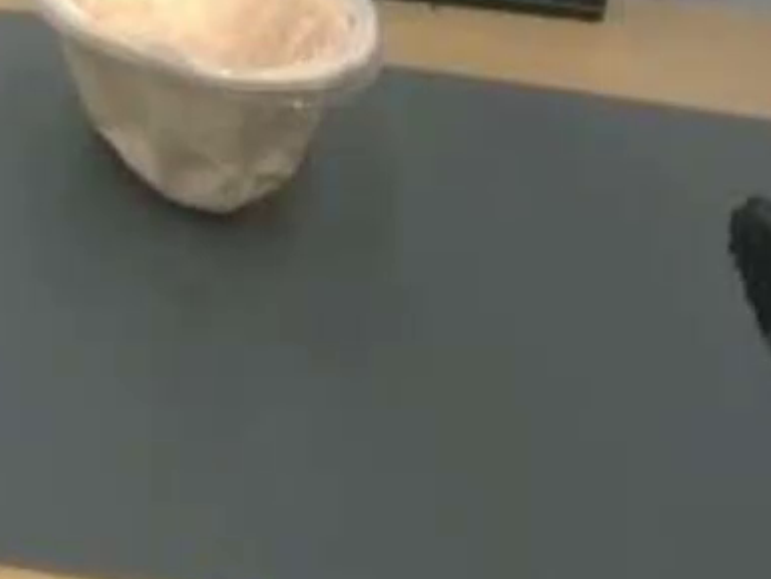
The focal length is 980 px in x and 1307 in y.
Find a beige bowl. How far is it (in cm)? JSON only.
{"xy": [220, 86], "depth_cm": 34.8}
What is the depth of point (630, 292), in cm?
40.4
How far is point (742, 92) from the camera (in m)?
0.64
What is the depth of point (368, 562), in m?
0.26
